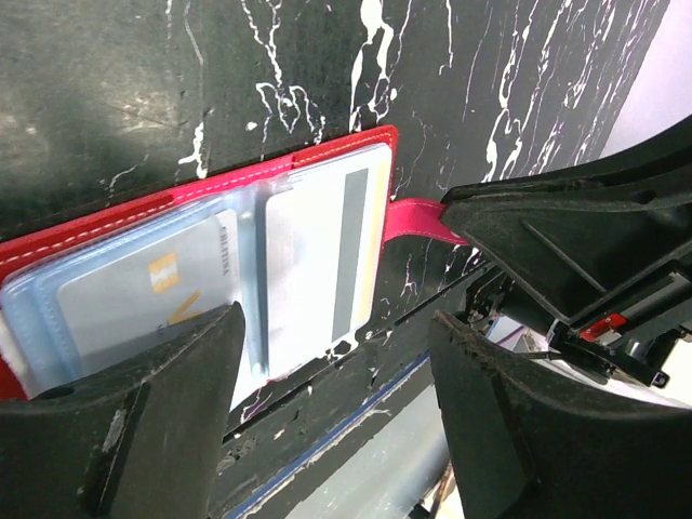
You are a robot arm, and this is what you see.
Q1. What's the additional depth of pixel (307, 236) compared with pixel (37, 29) in metres? Leave out the unit.
A1. 0.074

Q2. Is distance camera to pixel (210, 148) smaller than 0.09 m?
A2. no

Q3. which one closer to camera, pixel (475, 164) or pixel (549, 408)?
A3. pixel (549, 408)

